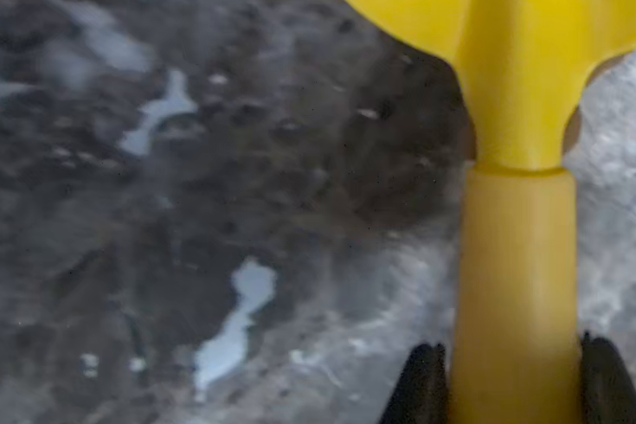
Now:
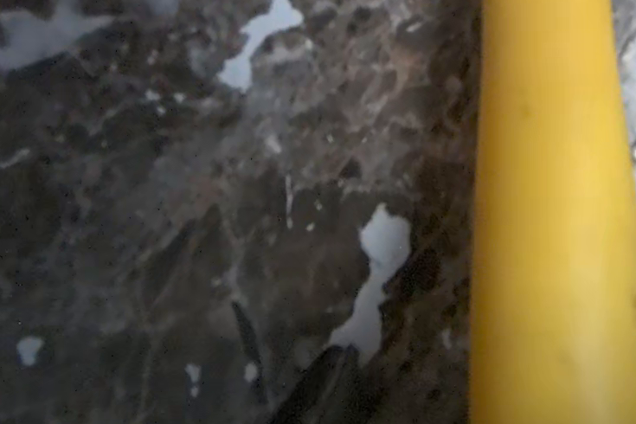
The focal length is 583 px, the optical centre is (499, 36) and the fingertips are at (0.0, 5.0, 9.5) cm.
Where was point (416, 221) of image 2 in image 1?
[280, 271]
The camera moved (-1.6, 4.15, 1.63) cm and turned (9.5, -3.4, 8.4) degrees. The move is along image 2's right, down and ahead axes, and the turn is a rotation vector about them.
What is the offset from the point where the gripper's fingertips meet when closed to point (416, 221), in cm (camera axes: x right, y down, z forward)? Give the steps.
Match in image 1: (280, 271)
Lens distortion: small
With the camera's turn undone = (280, 271) rotated by (-9.5, 3.4, -8.4) degrees = (347, 417)
Disparity in y = 417 - 221 = 196 px
Pixels from centre = 417 - 36 = 381 px
Depth = (focal length · move down - pixels from centre · move ahead) / disparity = (583 · 4.15 - 381 · 1.63) / 196 = (2419.45 - 621.03) / 196 = 1798.42 / 196 = 9.2 cm
Right of the camera ≈ -1.3 cm
Down from the camera ≈ 2.7 cm
Offset = (right, down, depth) - fingertips = (-1.3, 2.7, 9.2) - (0.0, 5.0, 9.5) = (-1.3, -2.3, -0.3) cm
Is that point where the fingertips would close? no
